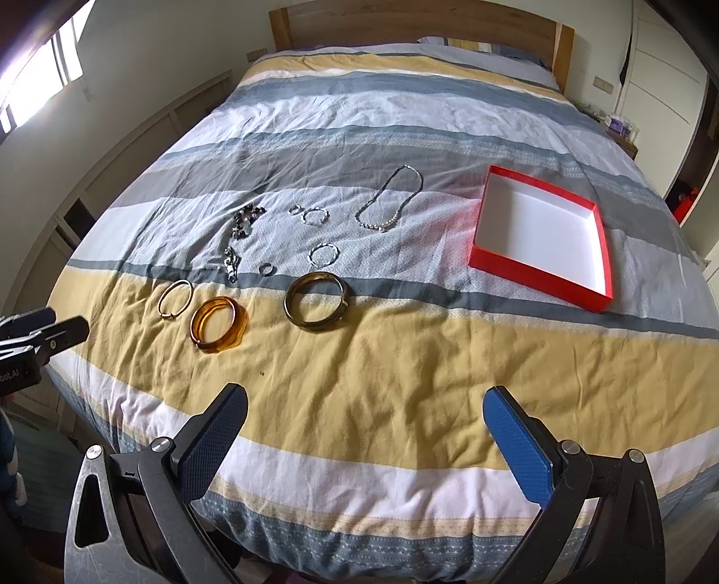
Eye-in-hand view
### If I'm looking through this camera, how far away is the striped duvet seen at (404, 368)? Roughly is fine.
About 26 cm.

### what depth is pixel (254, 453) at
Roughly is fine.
About 22 cm.

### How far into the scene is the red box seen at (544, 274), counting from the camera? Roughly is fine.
About 27 cm.

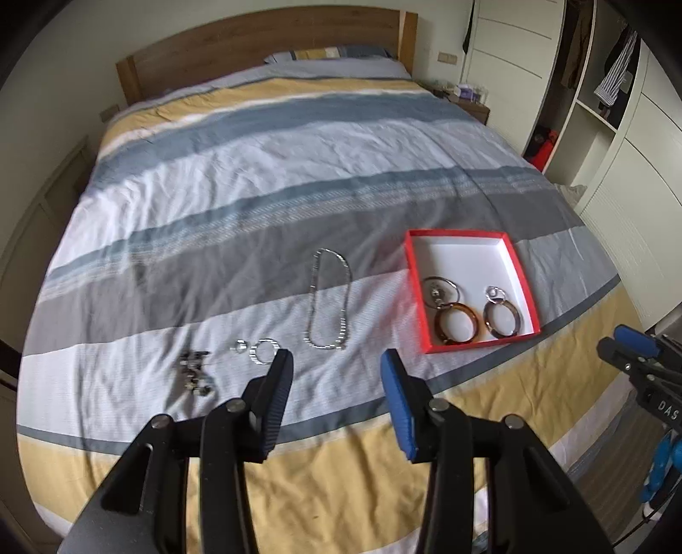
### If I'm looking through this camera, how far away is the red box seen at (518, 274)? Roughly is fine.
About 38 cm.

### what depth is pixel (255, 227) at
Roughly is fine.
About 47 cm.

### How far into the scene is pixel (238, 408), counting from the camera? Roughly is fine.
About 8 cm.

